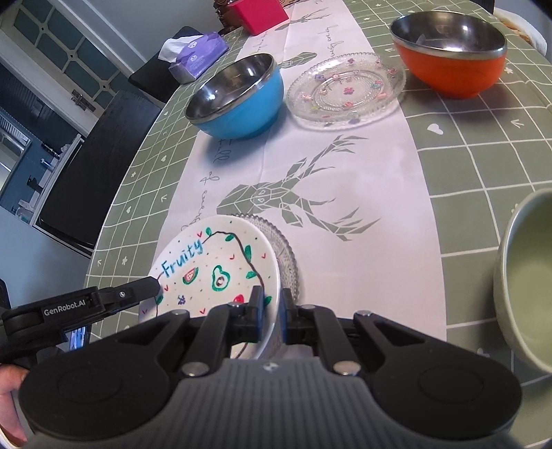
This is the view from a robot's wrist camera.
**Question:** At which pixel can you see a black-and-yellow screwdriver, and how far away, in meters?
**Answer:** I can't find the black-and-yellow screwdriver in this picture.

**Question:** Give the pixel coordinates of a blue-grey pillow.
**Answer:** The camera can't see the blue-grey pillow from here.

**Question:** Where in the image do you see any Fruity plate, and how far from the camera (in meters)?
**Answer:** column 221, row 263, 0.19 metres

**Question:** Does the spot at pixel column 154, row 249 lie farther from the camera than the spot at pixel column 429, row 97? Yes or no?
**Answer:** Yes

